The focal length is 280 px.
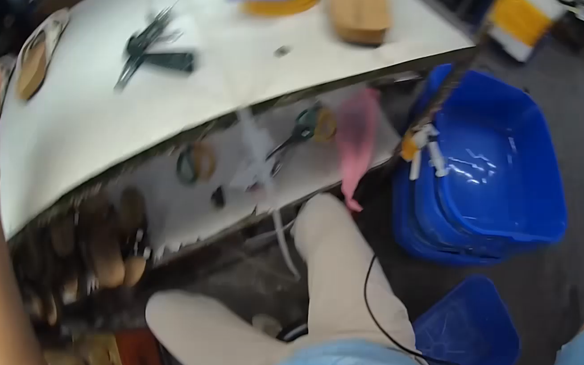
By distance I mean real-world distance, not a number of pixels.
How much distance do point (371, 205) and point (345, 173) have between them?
369 millimetres

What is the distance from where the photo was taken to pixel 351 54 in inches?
10.82

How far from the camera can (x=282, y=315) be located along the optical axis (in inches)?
38.49

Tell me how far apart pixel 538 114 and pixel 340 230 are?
88.0 centimetres

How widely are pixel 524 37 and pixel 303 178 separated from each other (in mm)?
537

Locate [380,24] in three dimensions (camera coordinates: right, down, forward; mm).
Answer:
(96, -186, 272)

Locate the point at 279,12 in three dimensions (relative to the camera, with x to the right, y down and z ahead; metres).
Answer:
(-0.023, -0.212, 0.298)

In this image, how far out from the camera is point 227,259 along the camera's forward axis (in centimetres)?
97.5

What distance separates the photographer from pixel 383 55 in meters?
0.27

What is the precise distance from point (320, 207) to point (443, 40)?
413 millimetres

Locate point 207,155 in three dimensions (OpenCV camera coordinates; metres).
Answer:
(-0.215, -0.069, 0.677)

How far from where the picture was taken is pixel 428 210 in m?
0.67

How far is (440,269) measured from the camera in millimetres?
992

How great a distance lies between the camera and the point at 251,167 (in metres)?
0.65

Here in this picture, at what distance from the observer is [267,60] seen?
0.881ft

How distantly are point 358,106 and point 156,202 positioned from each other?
1.893 ft

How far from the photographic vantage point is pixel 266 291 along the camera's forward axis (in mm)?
985
